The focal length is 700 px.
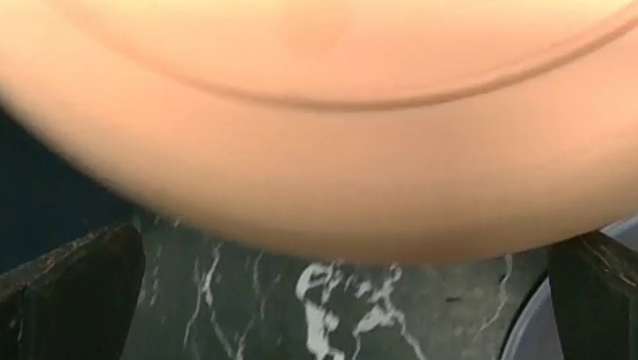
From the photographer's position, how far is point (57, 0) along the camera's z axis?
11.7 centimetres

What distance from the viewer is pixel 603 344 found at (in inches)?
4.53

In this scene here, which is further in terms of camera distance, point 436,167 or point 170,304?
point 170,304

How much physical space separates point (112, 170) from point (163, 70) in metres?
0.020

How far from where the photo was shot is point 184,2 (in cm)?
11.2

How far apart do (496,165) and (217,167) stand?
0.144 feet

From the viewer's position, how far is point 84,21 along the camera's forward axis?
11.6cm

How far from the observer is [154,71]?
0.114 m

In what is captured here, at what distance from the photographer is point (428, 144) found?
105mm

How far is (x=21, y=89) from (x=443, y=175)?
0.235 feet

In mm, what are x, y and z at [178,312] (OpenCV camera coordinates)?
(-76, 72, 393)

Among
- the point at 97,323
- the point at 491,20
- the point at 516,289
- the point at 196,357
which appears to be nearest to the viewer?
the point at 491,20

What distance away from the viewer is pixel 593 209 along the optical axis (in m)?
0.106

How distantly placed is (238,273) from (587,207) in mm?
293

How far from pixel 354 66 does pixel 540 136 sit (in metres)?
0.030

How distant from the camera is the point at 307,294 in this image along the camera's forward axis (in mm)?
373

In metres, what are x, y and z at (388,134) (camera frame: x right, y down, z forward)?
(0.011, -0.007, 0.106)

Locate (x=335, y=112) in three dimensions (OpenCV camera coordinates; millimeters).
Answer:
(3, -10, 107)

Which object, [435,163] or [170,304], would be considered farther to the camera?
[170,304]

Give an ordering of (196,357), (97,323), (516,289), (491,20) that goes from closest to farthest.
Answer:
(491,20), (97,323), (516,289), (196,357)

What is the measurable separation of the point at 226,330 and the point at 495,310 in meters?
0.144

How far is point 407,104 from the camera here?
10.5 centimetres
